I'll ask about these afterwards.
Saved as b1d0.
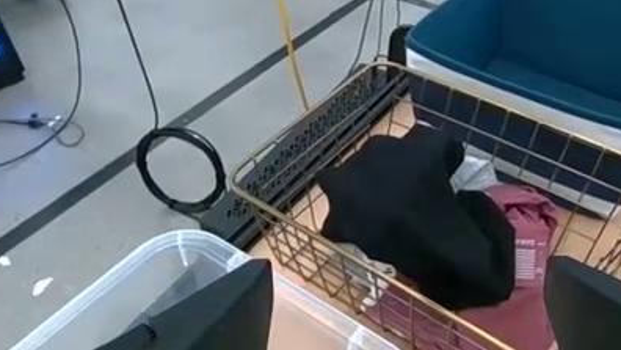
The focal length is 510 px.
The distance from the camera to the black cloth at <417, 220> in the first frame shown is 34.2 centimetres.
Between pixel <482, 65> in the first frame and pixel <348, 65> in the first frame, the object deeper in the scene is pixel <348, 65> in the first frame.
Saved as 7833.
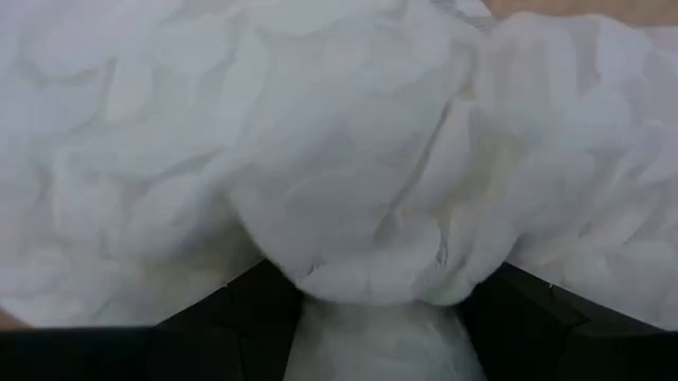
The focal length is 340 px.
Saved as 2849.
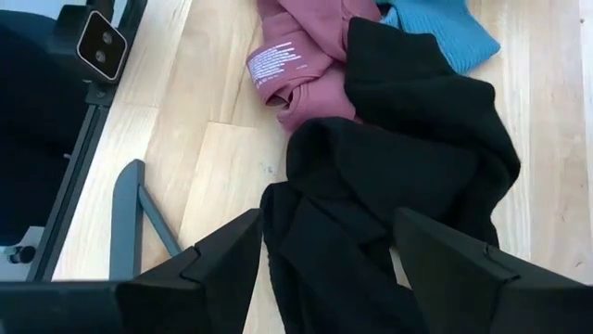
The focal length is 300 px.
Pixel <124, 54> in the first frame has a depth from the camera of 250.4 centimetres.
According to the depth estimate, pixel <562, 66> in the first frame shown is 64.8 centimetres from the camera.
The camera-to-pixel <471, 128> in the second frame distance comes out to 7.5 centimetres.
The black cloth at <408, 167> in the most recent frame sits 19.4 centimetres from the camera.
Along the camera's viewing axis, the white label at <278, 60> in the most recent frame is 24.0 centimetres out.
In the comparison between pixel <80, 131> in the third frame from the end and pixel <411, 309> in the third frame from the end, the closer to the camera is pixel <411, 309> in the third frame from the end.
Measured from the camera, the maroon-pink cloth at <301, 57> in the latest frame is 24.0 centimetres away.
